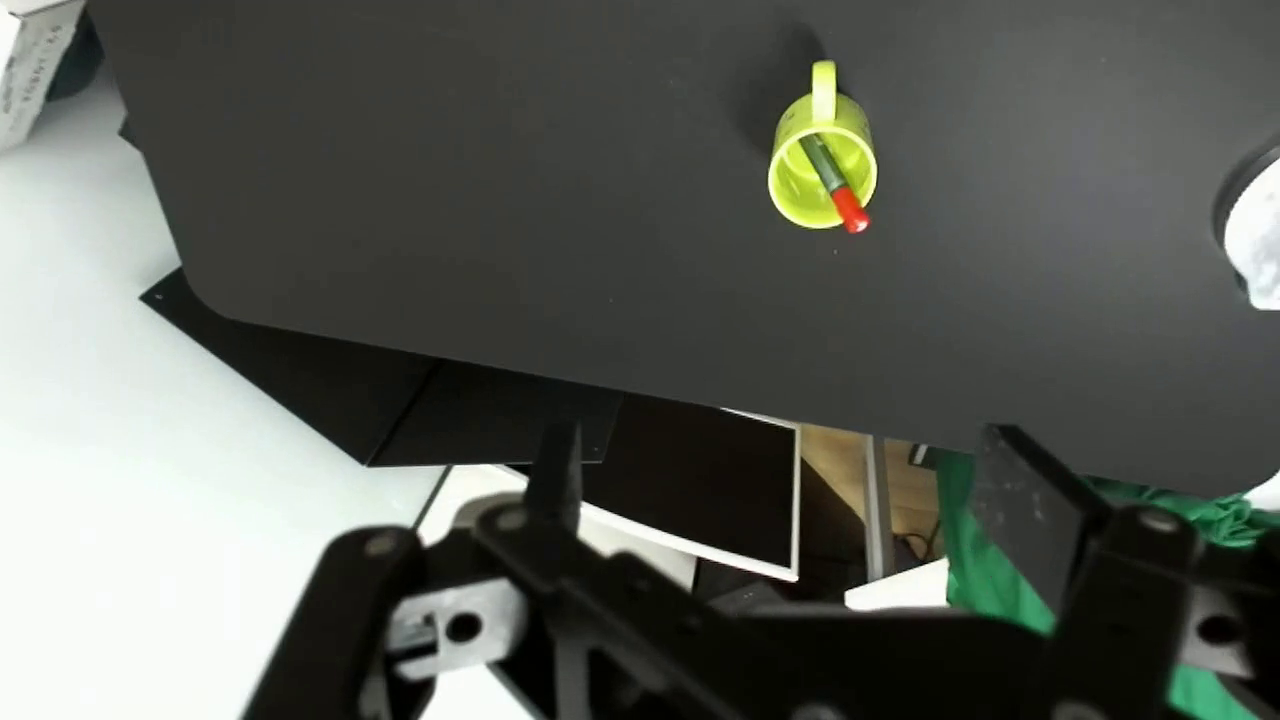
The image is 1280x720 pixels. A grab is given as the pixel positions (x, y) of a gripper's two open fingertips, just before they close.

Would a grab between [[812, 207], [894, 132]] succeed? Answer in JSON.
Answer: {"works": true}

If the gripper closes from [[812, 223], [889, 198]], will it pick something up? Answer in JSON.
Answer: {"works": false, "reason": "off_balance"}

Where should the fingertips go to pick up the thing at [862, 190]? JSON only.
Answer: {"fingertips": [[802, 175], [872, 121]]}

